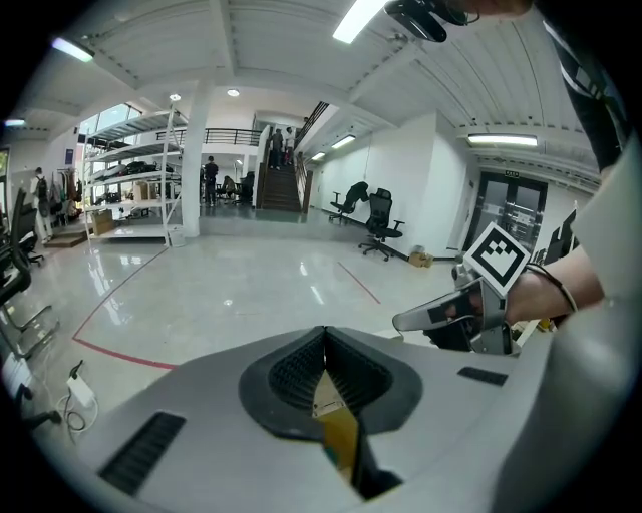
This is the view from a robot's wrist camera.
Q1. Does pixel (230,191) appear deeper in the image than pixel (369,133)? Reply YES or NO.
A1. YES

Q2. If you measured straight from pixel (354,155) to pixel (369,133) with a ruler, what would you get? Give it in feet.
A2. I'd say 2.6 feet.

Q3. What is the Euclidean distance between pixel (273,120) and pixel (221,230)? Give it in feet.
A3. I get 25.1 feet.

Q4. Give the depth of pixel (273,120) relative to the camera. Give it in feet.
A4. Approximately 20.0 feet.

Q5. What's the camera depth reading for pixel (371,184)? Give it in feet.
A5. I'd estimate 11.0 feet.

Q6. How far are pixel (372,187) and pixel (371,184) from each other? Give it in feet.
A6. My estimate is 0.3 feet.

